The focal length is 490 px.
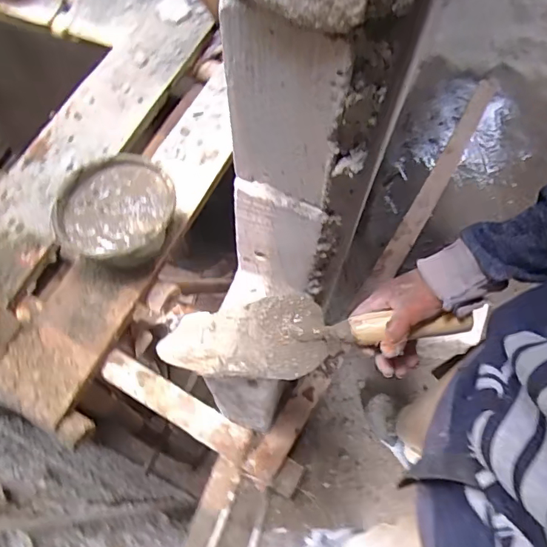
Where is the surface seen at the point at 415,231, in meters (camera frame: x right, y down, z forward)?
(0.378, -0.111, 1.296)

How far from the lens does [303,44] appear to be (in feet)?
1.05

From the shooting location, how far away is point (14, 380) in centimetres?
100.8

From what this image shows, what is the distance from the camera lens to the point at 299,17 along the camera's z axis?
0.973ft

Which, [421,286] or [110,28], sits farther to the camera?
[110,28]

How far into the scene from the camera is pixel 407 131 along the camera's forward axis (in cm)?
157.0

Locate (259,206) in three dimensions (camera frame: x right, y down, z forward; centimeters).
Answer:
(-1.5, -7.0, 51.0)

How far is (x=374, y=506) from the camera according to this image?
1.13 m

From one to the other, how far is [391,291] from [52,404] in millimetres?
800

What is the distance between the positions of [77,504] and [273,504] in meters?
0.60

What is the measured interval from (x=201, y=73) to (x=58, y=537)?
1.29 m

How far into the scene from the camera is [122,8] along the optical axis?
1.60m

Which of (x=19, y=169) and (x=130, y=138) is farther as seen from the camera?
(x=130, y=138)

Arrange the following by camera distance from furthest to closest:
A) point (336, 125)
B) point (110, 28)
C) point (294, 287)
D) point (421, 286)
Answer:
point (110, 28)
point (294, 287)
point (421, 286)
point (336, 125)

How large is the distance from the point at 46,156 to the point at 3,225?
223mm

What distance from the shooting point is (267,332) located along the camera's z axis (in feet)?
1.75

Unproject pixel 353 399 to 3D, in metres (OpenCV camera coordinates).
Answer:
(0.200, 0.315, 1.213)

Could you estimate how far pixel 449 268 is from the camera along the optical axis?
46.3 centimetres

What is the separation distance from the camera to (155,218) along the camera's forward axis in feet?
3.34

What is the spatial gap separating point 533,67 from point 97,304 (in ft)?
5.46

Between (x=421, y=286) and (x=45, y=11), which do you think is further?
(x=45, y=11)

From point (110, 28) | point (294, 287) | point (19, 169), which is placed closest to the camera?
point (294, 287)

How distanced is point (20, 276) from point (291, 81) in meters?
0.99
